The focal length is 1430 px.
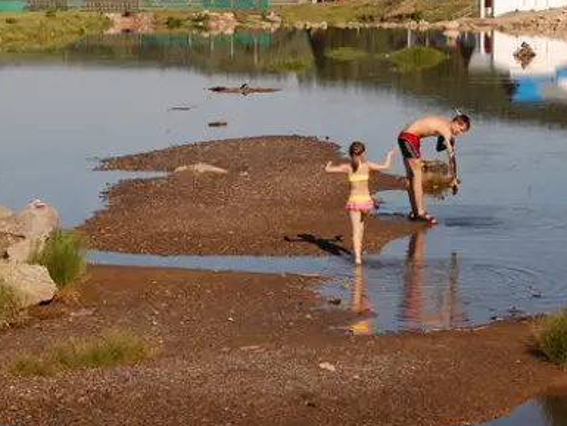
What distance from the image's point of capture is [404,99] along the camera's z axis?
55.8 meters

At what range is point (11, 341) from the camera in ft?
60.6

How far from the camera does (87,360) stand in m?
17.0

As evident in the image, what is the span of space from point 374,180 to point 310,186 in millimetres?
2214

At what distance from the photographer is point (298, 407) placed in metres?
15.5

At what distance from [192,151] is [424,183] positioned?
8.55m

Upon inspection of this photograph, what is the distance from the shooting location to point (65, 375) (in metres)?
16.6

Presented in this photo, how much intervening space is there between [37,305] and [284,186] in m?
11.7

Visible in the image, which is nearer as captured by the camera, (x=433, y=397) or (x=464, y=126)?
(x=433, y=397)

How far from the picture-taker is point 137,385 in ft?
52.8

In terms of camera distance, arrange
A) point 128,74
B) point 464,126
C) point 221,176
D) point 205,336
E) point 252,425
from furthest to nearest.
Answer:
point 128,74
point 221,176
point 464,126
point 205,336
point 252,425

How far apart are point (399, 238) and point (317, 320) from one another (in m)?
6.49

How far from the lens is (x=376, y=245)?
2496 centimetres

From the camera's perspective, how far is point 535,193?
31625 mm

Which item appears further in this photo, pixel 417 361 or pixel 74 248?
pixel 74 248

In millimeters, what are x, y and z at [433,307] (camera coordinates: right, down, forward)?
(2136, 1341, 20456)

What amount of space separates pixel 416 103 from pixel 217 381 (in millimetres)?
38132

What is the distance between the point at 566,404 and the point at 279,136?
2614 cm

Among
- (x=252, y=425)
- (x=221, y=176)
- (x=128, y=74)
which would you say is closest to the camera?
(x=252, y=425)

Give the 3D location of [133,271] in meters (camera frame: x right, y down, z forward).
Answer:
(-2.40, 0.94, 22.82)

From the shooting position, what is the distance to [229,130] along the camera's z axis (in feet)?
148

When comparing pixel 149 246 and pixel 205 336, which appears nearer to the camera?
pixel 205 336

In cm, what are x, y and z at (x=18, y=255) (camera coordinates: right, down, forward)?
(-409, 66, 2198)
